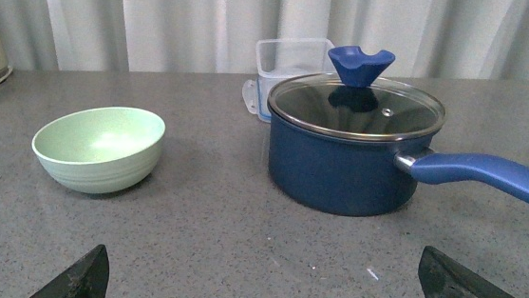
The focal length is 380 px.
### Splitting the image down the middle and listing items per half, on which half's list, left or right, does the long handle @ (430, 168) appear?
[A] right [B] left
A

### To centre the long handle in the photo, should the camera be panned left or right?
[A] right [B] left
A

